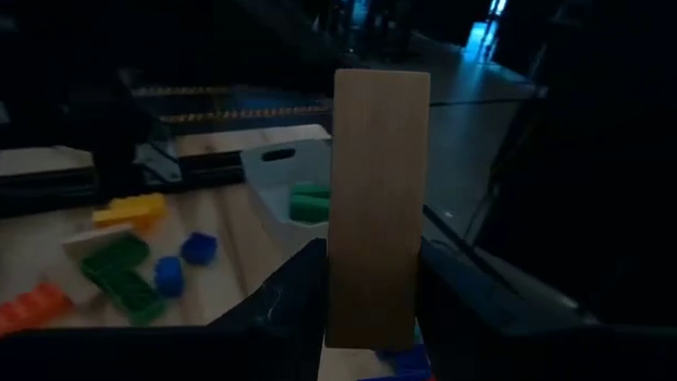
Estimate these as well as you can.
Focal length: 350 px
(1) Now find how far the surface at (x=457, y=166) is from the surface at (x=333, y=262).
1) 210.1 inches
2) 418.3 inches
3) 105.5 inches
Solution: 3) 105.5 inches
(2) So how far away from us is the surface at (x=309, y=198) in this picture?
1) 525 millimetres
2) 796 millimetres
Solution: 1) 525 millimetres
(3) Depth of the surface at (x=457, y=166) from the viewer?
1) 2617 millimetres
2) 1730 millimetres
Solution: 1) 2617 millimetres
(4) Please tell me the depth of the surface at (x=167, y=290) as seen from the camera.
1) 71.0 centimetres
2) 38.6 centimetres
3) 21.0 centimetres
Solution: 2) 38.6 centimetres
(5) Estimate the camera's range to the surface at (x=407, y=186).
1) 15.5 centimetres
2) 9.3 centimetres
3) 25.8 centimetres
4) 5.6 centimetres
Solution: 2) 9.3 centimetres
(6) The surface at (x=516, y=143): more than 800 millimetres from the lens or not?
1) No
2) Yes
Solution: 2) Yes
